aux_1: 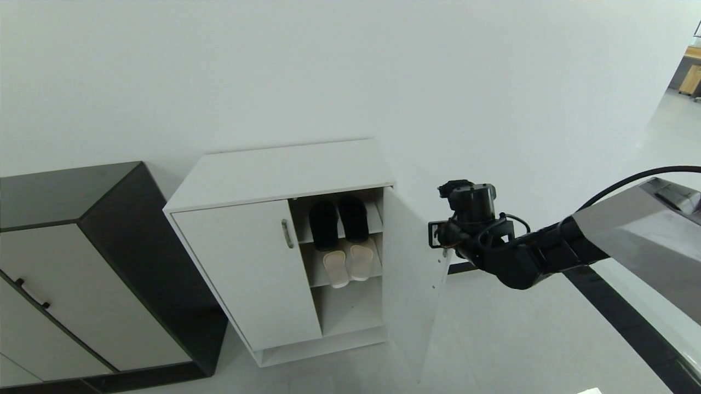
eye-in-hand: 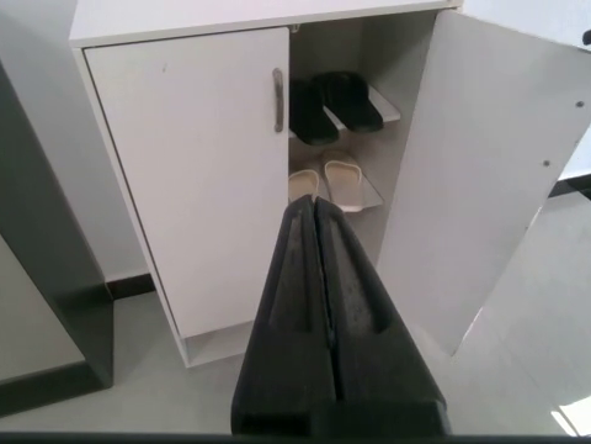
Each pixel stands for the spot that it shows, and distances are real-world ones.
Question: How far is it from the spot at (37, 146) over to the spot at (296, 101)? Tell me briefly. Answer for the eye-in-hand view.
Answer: Approximately 19.4 inches.

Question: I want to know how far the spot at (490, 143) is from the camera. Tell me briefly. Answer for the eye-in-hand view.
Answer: About 23.9 inches from the camera.

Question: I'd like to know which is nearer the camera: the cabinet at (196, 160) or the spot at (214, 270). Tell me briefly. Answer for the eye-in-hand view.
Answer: the cabinet at (196, 160)

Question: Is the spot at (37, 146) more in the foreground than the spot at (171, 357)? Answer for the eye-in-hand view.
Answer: Yes.

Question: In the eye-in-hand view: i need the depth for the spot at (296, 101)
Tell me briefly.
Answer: About 28.5 inches from the camera.

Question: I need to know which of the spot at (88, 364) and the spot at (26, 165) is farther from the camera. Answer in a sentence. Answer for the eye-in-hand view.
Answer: The spot at (88, 364) is further.

